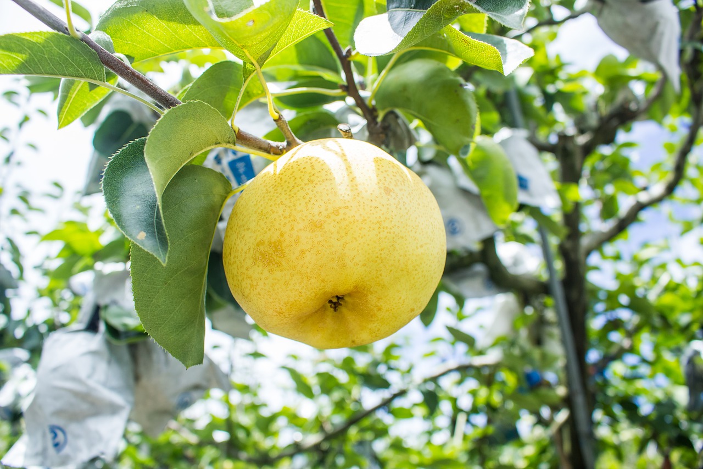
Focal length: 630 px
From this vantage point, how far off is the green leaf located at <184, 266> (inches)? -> I'd estimate 10.9in.
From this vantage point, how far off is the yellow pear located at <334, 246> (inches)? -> I'd estimate 10.0in.
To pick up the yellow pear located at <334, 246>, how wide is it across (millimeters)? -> Maybe 93mm.
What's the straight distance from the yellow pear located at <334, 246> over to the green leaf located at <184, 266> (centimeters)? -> My estimate is 7.1cm.
